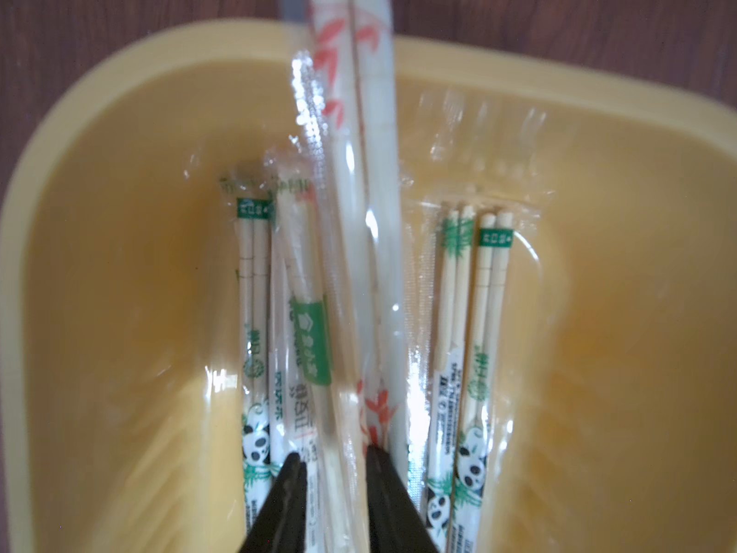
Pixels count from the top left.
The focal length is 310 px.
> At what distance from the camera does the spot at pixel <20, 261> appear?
around 5.0 cm
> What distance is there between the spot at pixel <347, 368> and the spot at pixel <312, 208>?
around 5.5 cm
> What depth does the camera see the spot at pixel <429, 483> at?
around 13.6 cm
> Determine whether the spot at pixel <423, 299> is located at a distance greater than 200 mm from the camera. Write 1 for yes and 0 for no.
0
